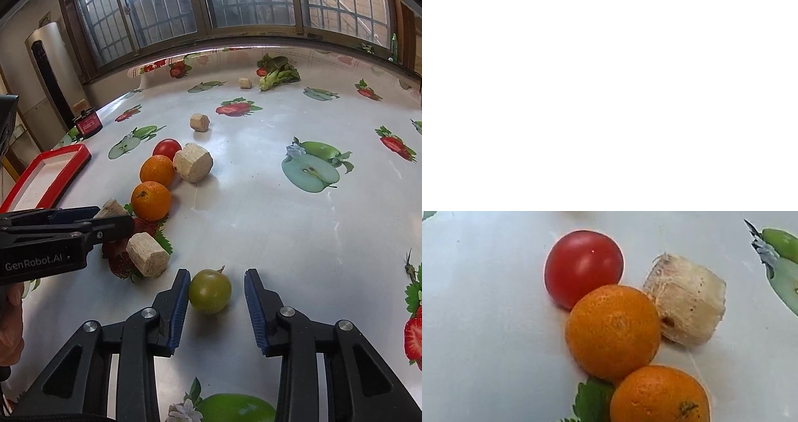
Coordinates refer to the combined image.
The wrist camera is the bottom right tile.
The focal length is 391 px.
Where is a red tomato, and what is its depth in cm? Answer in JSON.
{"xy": [582, 267], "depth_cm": 14.8}
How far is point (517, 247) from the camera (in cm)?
18.3
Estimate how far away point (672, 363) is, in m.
0.163
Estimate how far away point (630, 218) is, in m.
0.211
